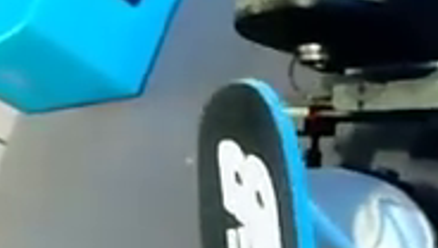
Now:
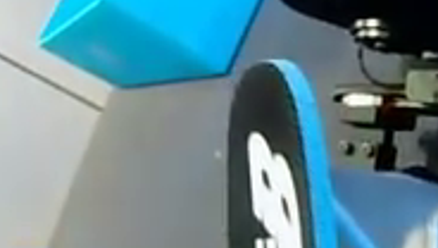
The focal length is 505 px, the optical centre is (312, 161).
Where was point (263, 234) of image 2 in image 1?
[234, 225]
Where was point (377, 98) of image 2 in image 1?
[305, 110]
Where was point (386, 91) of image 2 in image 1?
[314, 103]
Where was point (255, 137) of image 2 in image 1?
[227, 143]
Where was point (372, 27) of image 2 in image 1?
[314, 51]
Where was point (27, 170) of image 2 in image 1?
out of view
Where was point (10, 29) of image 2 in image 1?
out of view
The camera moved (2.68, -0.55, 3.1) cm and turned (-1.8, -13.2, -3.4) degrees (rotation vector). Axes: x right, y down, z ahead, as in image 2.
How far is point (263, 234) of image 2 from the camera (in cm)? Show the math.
In image 1: (234, 225)
Lens distortion: small
With the camera's turn undone = (234, 225) rotated by (1.8, 13.2, 3.4) degrees = (348, 207)
Shift in x = 348 - 263 = 85 px
Pixels from centre = 348 - 312 = 36 px
Depth = (focal length * move right - pixels from centre * move ahead) / shift = (505 * 2.68 - 36 * 3.1) / 85 = (1353.4 - 111.6) / 85 = 1241.8 / 85 = 14.6 cm
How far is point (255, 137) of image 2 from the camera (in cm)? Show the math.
In image 1: (227, 143)
Lens distortion: small
With the camera's turn undone = (227, 143) rotated by (1.8, 13.2, 3.4) degrees = (346, 126)
Shift in x = 346 - 255 = 91 px
Pixels from centre = 346 - 312 = 34 px
Depth = (focal length * move right - pixels from centre * move ahead) / shift = (505 * 2.68 - 34 * 3.1) / 91 = (1353.4 - 105.4) / 91 = 1248 / 91 = 13.7 cm
